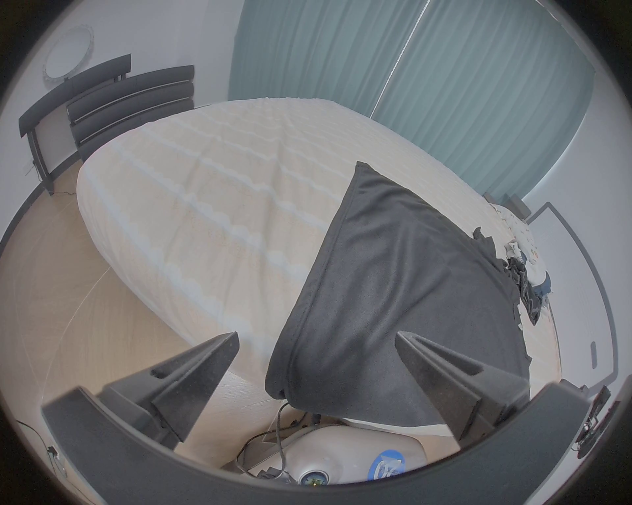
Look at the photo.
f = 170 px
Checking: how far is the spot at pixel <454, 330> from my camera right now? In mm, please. 185
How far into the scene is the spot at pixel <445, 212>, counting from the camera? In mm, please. 411
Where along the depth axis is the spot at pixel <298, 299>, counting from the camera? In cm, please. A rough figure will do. 16
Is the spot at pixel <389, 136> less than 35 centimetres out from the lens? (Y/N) N.
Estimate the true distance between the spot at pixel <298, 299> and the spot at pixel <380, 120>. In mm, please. 1690
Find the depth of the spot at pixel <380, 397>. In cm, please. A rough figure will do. 12
